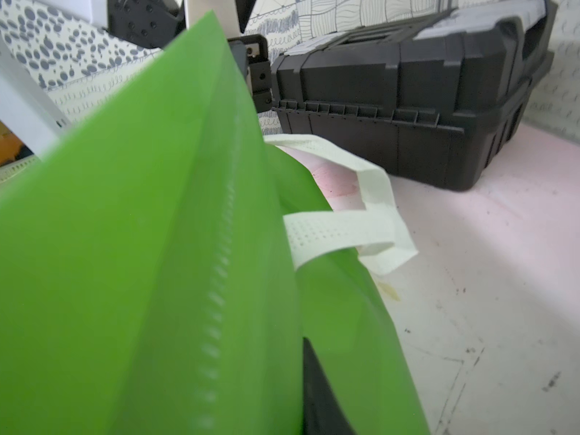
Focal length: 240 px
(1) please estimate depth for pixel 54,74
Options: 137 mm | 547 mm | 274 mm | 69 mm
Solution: 547 mm
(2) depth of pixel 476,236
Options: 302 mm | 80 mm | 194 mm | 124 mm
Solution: 302 mm
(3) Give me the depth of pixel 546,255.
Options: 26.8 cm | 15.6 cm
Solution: 26.8 cm
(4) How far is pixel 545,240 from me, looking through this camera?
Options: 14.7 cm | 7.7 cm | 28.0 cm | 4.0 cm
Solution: 28.0 cm
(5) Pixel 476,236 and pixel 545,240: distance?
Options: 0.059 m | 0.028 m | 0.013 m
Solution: 0.059 m
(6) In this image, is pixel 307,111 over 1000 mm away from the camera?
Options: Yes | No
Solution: No
